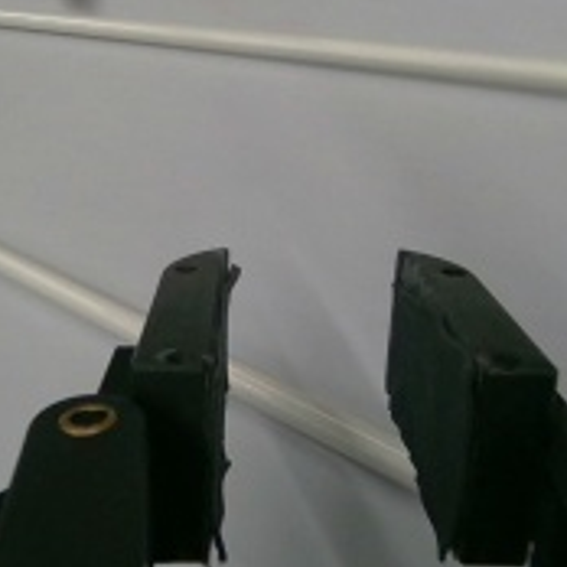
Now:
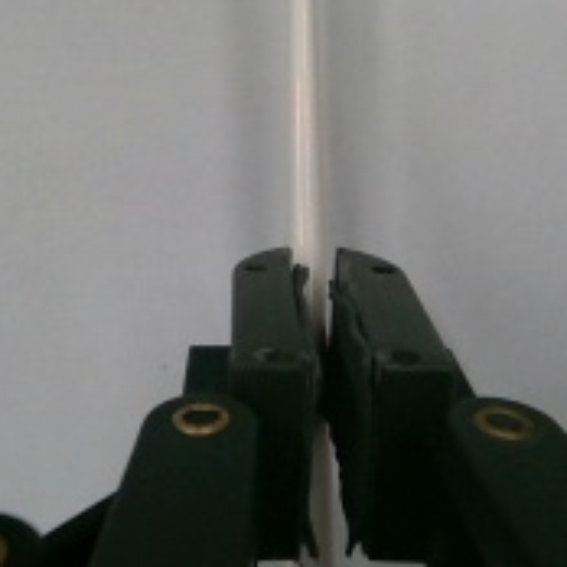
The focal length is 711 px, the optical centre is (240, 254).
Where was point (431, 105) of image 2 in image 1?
[255, 238]
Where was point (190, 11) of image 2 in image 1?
[15, 173]
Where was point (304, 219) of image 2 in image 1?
hidden
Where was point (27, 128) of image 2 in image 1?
out of view
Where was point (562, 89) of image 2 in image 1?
[375, 201]
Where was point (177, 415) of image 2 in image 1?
on the gripper
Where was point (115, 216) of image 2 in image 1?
out of view
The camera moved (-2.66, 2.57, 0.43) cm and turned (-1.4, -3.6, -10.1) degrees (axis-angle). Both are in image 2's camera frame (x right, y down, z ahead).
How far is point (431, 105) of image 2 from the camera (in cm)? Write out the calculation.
Match in image 1: (255, 238)
Lens distortion: small
With the camera's turn undone = (255, 238) rotated by (1.4, 3.6, 10.1) degrees = (304, 227)
Parallax in x = 304 - 431 = -127 px
Pixels from centre = 304 - 240 = 64 px
Depth = (focal length × move right - pixels from centre × move ahead) / parallax = (711 × (-2.66) - 64 × 0.43) / (-127) = (-1891.26 - 27.52) / (-127) = -1918.78 / (-127) = 15.1 cm
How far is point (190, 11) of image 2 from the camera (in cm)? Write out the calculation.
Match in image 1: (15, 173)
Lens distortion: small
With the camera's turn undone = (15, 173) rotated by (1.4, 3.6, 10.1) degrees = (81, 123)
Parallax in y = 123 - 11 = 112 px
Pixels from centre = 123 - 254 = -131 px
Depth = (focal length × move down - pixels from centre × move ahead) / parallax = (711 × 2.57 - (-131) × 0.43) / 112 = (1827.27 - (-56.33)) / 112 = 1883.6 / 112 = 16.8 cm
